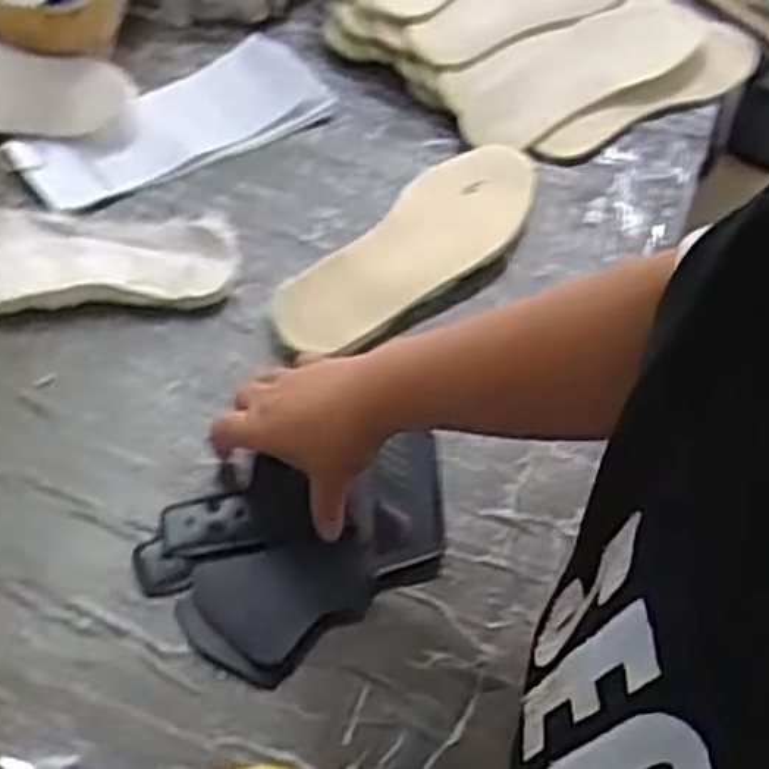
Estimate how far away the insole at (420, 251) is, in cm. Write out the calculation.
Opposite edges: (276, 335), (535, 165)
Physical span ≈ 24.1 cm
Apparent span = sqrt((535 - 276)^2 + (335 - 165)^2) = 310 px
Focal length ≈ 1070 px
Distance from the camera = focal length * physical span / apparent span = 1070 * 24.1 / 310 = 83.2 cm
